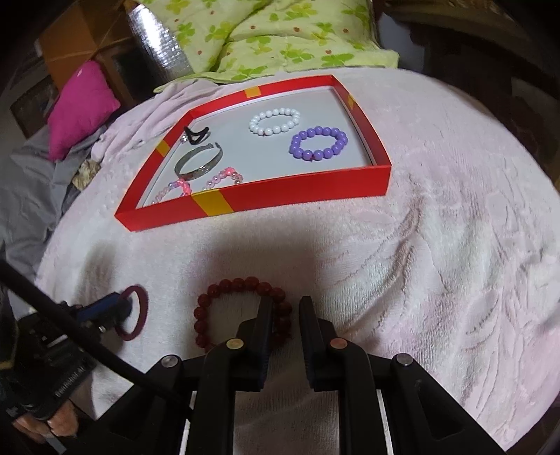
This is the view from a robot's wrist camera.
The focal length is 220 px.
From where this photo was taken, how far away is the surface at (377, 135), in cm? 14.6 centimetres.
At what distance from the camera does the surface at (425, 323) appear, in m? 0.099 metres.
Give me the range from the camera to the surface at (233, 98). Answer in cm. 30.1 centimetres.
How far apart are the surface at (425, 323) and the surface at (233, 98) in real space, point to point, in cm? 40.0 centimetres.
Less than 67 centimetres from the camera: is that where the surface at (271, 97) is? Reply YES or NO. YES.
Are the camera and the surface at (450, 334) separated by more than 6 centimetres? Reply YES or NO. YES.
